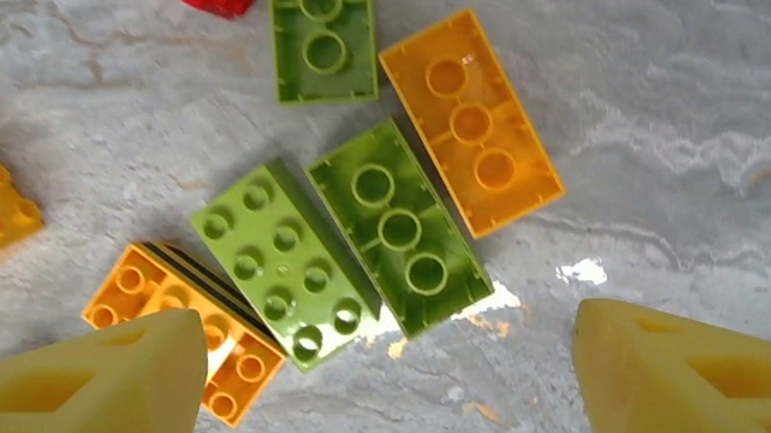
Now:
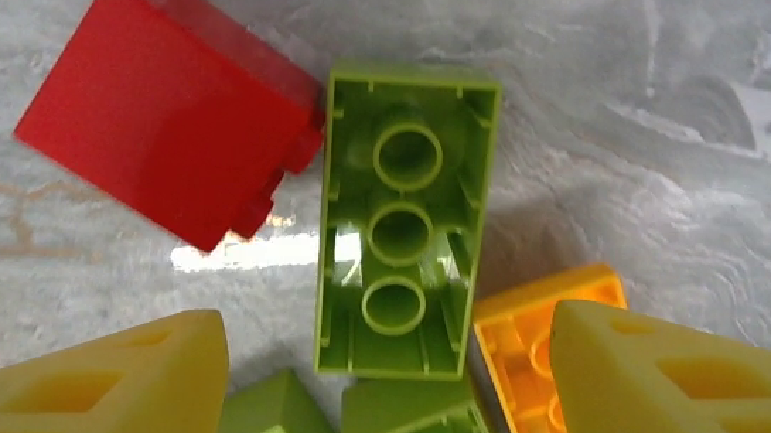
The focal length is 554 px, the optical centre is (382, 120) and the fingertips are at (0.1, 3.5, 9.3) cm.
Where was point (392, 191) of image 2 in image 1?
out of view
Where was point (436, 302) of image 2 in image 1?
[353, 49]
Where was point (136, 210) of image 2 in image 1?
out of view
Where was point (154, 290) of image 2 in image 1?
[181, 104]
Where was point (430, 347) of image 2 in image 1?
[354, 81]
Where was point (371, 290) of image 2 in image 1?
[307, 42]
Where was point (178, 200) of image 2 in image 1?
out of view
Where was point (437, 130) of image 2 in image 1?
out of view
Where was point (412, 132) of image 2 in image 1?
out of view
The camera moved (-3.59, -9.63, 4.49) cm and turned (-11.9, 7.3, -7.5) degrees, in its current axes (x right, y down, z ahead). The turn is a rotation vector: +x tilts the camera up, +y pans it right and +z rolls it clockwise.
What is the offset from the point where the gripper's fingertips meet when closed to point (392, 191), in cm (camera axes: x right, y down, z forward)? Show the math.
In image 1: out of view, so can't triangulate
Depth by eye ≈ 11.0 cm
Right of the camera = (x - centre x) * depth / focal length = (392 - 382) * 11.0 / 554 = 0.2 cm
Down from the camera = (y - centre y) * depth / focal length = (191 - 120) * 11.0 / 554 = 1.4 cm
Offset = (right, down, depth) - fingertips = (0.2, 1.4, 11.0) - (0.1, 3.5, 9.3) = (0.1, -2.1, 1.7) cm
Between the fingers? no
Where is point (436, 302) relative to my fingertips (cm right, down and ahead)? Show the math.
In image 1: (353, 49)
Lens distortion: small
Without the rotation = (353, 49) rotated by (11.9, -7.3, 7.5) degrees = (296, -83)
Disparity in y = -83 - 302 = -385 px
Pixels from centre = -83 - 120 = -203 px
Depth = (focal length * move down - pixels from centre * move ahead) / disparity = (554 * (-9.63) - (-203) * 4.49) / (-385) = (-5335.02 - (-911.47)) / (-385) = -4423.55 / (-385) = 11.5 cm
Right of the camera = (x - centre x) * depth / focal length = (436 - 382) * 11.5 / 554 = 1.1 cm
Down from the camera = (y - centre y) * depth / focal length = (302 - 120) * 11.5 / 554 = 3.8 cm
Offset = (right, down, depth) - fingertips = (1.1, 3.8, 11.5) - (0.1, 3.5, 9.3) = (1.0, 0.3, 2.2) cm
Between the fingers? no
